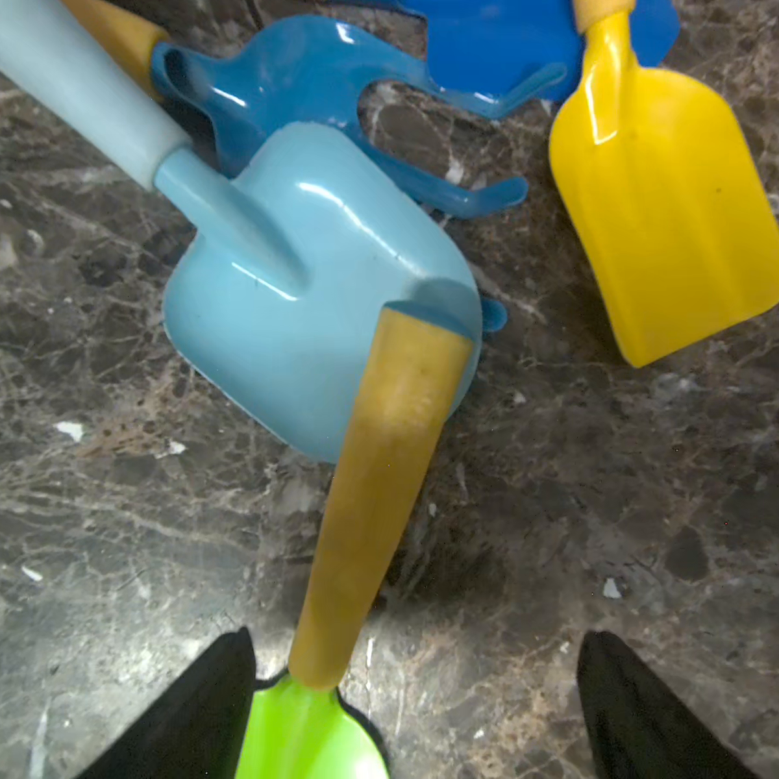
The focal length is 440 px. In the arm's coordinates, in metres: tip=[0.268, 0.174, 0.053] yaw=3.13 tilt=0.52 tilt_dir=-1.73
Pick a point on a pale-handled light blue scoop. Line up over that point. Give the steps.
Pale-handled light blue scoop: at (307, 283)
Where the gripper would land: (402, 576)
Offset right in the picture ≈ -0.029 m
Offset up in the picture ≈ 0.085 m
Picture right, in the arm's axes = (cos(yaw), sin(yaw)) = (cos(3.13), sin(3.13)) = (-1.000, 0.012)
Picture up, in the arm's axes = (-sin(yaw), cos(yaw)) = (-0.012, -1.000)
Move = offset right × picture right + offset up × picture up = -0.029 × (-1.000, 0.012) + 0.085 × (-0.012, -1.000) = (0.028, -0.085) m
Goal = tip + move = (0.268, 0.174) + (0.028, -0.085) = (0.296, 0.089) m
Length of the move = √(0.028² + (-0.085)²) = 0.089 m
Already lined up (within 0.02 m)? 0.089 ≥ 0.02, so no
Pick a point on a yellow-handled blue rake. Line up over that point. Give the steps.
Yellow-handled blue rake: at (307, 87)
Where the gripper would land: (402, 576)
Offset right in the picture ≈ -0.031 m
Offset up in the picture ≈ 0.141 m
Picture right, in the arm's axes = (cos(yaw), sin(yaw)) = (cos(3.13), sin(3.13)) = (-1.000, 0.012)
Picture up, in the arm's axes = (-sin(yaw), cos(yaw)) = (-0.012, -1.000)
Move = offset right × picture right + offset up × picture up = -0.031 × (-1.000, 0.012) + 0.141 × (-0.012, -1.000) = (0.029, -0.141) m
Goal = tip + move = (0.268, 0.174) + (0.029, -0.141) = (0.297, 0.033) m
Length of the move = √(0.029² + (-0.141)²) = 0.144 m
Already lined up (within 0.02 m)? 0.144 ≥ 0.02, so no
